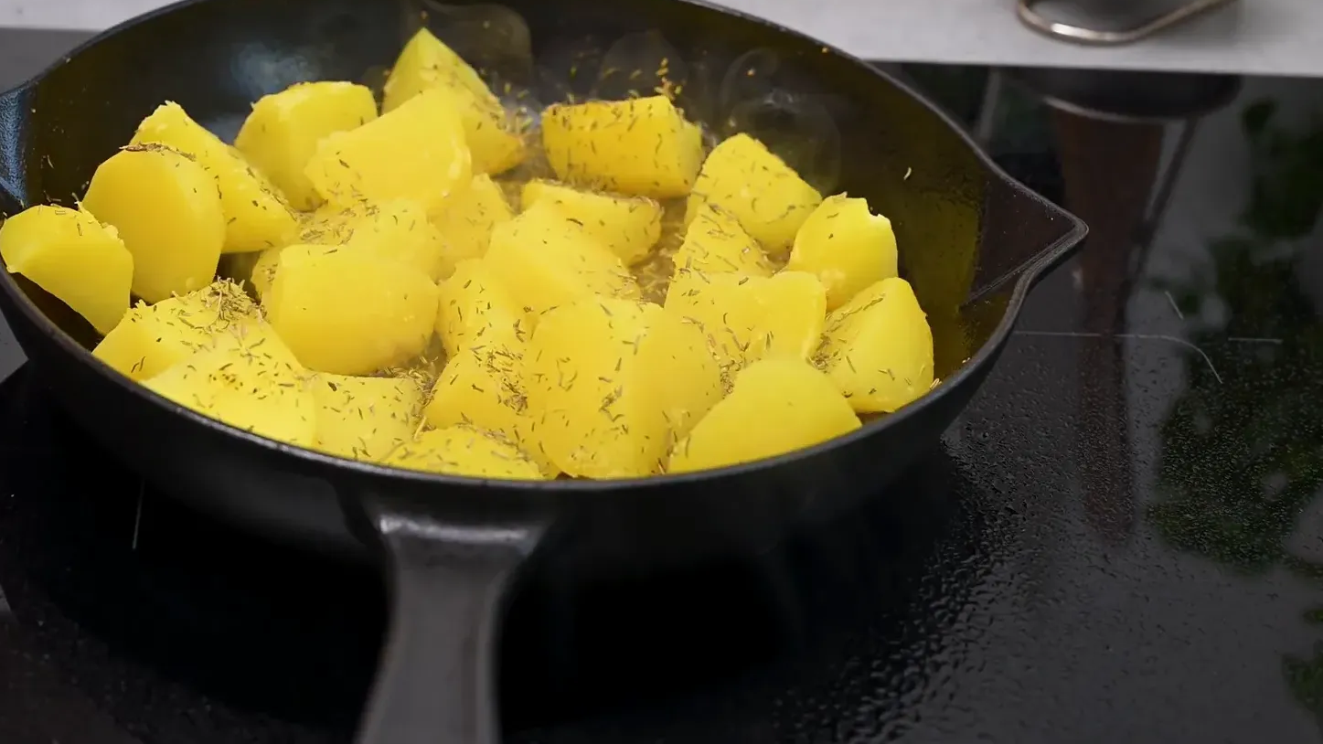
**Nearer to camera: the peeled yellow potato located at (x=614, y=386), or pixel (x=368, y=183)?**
peeled yellow potato located at (x=614, y=386)

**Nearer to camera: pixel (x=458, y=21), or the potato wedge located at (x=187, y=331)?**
potato wedge located at (x=187, y=331)

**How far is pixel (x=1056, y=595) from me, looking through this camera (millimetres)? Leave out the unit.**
505

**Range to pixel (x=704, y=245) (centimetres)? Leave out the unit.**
56.7

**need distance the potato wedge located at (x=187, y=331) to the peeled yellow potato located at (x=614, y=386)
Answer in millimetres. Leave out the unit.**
112

